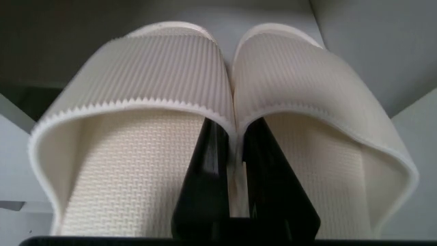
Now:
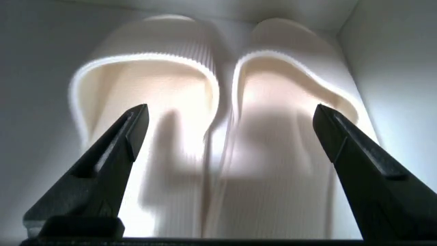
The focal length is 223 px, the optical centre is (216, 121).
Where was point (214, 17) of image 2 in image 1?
out of view
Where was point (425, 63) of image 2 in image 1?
out of view
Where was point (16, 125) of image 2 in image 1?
[100, 32]
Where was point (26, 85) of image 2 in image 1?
[101, 12]
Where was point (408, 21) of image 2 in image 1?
out of view
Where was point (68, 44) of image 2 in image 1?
out of view
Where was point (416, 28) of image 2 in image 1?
out of view
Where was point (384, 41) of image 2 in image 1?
out of view
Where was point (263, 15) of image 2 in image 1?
out of view
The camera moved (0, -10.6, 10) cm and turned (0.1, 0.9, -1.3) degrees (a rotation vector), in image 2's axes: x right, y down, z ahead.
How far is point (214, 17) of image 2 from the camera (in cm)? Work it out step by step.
Same point in image 1: out of view, so can't triangulate
Depth ≈ 22.1 cm
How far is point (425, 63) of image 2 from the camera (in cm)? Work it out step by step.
Same point in image 1: out of view, so can't triangulate
Depth ≈ 13.6 cm
